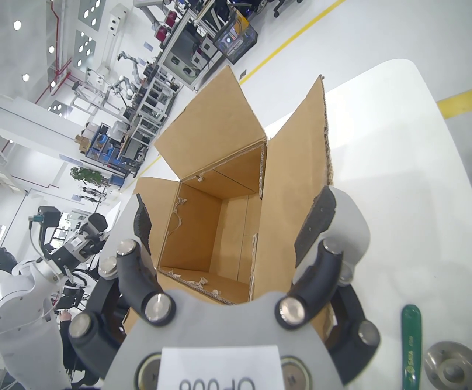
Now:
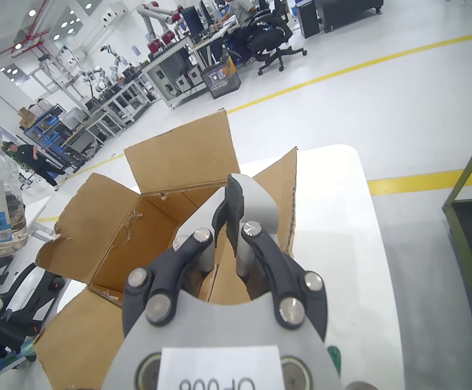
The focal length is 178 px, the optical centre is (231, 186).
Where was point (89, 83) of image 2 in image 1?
[119, 94]
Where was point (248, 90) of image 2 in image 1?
[267, 39]
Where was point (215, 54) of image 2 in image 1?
[222, 15]
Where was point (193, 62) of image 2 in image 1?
[202, 34]
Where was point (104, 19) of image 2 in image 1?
[111, 28]
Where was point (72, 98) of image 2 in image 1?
[111, 114]
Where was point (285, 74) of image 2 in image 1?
[306, 4]
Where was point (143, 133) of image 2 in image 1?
hidden
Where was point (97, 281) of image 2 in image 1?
[164, 263]
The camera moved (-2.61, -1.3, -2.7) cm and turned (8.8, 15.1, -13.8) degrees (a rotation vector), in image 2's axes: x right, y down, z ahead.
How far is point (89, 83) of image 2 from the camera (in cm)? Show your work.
In image 1: (119, 94)
Lens distortion: too large to triangulate
Depth by eye ≈ 390.2 cm
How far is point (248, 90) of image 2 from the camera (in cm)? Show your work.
In image 1: (267, 39)
Lens distortion: too large to triangulate
Depth by eye ≈ 245.9 cm
